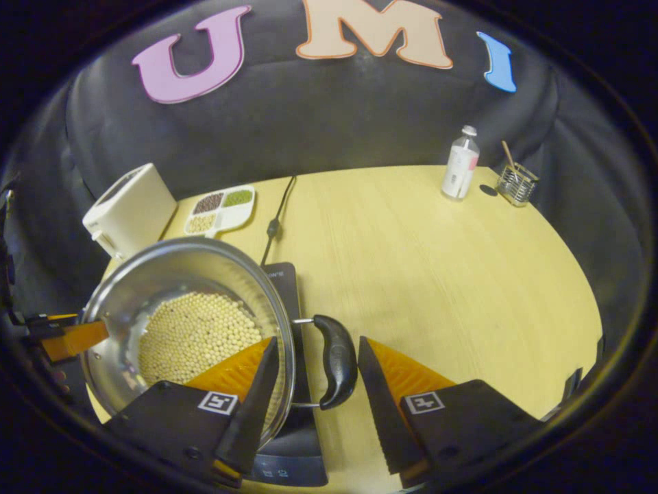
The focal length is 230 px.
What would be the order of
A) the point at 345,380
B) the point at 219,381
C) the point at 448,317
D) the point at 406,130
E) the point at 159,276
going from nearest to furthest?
the point at 219,381, the point at 345,380, the point at 159,276, the point at 448,317, the point at 406,130

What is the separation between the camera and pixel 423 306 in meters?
0.28

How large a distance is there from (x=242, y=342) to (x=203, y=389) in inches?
4.47

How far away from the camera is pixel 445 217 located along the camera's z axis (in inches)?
15.66

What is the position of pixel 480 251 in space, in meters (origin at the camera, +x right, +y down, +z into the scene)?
(0.280, 0.007, 0.335)

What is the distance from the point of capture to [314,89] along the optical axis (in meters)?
0.33

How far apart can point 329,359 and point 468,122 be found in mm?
680

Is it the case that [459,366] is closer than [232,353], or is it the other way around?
[232,353]

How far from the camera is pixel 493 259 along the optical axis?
1.051 ft

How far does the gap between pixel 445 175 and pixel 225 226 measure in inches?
18.81

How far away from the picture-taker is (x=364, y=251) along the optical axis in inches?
13.76

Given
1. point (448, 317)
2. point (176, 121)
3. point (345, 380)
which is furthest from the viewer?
point (176, 121)

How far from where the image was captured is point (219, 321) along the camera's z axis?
0.20 metres

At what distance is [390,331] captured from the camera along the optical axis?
257 mm

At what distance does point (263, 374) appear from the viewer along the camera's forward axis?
9.6 centimetres

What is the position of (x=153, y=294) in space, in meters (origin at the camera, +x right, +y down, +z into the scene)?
(-0.215, 0.065, 0.200)

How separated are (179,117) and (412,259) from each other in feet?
1.77

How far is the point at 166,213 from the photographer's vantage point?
388 mm

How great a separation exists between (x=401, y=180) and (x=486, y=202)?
23.0 cm

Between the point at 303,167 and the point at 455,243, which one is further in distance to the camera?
the point at 303,167

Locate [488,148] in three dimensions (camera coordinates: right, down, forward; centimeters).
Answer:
(51.2, -35.9, 49.5)

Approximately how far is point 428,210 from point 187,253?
422 millimetres

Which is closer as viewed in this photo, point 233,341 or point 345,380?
point 345,380
